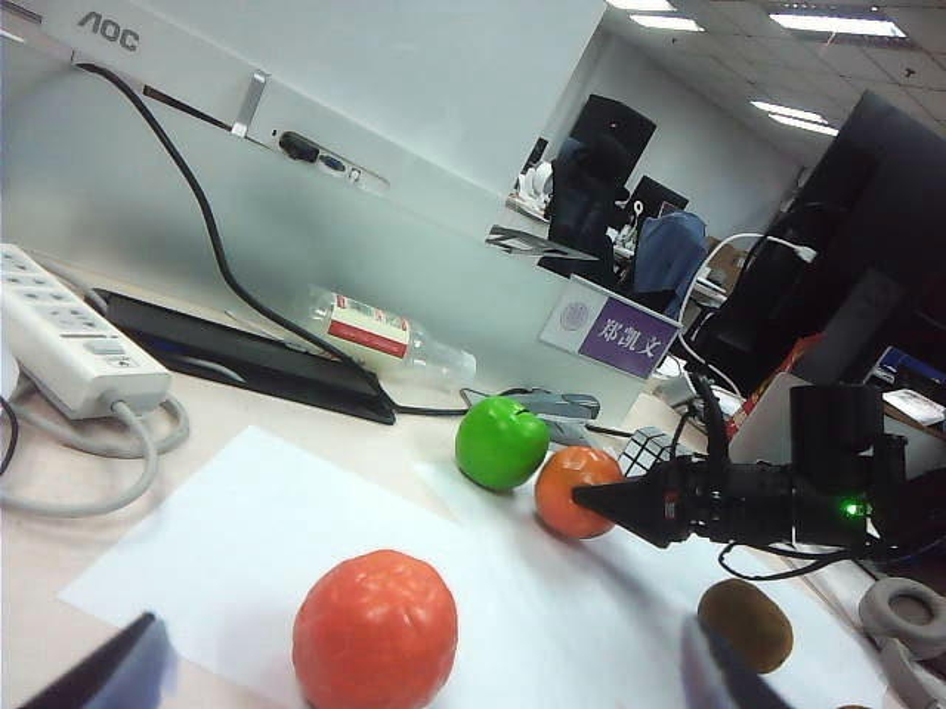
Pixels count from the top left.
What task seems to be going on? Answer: A black robotic gripper seems to be picking up or moving a piece of fruit on the table.
do i go right to grab the power strip located at [67, 333]? Answer: no
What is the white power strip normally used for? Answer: It is used to plug several electrical devices into one power source.
how far do I still have to push forward to be even with the power strip located at [67, 333]
[cm] Answer: That'd be 30.8 cm.
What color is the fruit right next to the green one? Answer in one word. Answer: Orange
